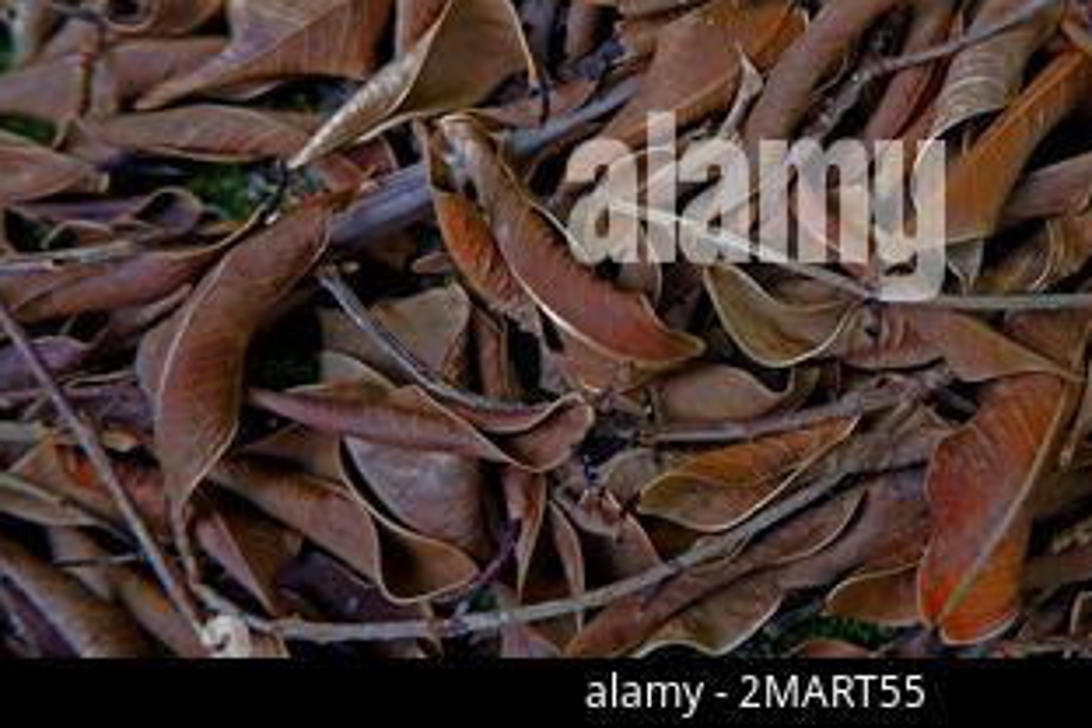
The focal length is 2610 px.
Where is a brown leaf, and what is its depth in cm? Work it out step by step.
Pixel: (218, 348)
Opposite edges: (166, 491), (306, 208)
Apparent size = sqrt((306 - 166)^2 + (491 - 208)^2) = 316 px
Actual size ≈ 12.5 cm
Depth = focal length * actual size / apparent size = 2610 * 12.5 / 316 = 103.2 cm
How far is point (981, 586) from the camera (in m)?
0.978
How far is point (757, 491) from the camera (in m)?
1.015
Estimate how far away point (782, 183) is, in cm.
101.4
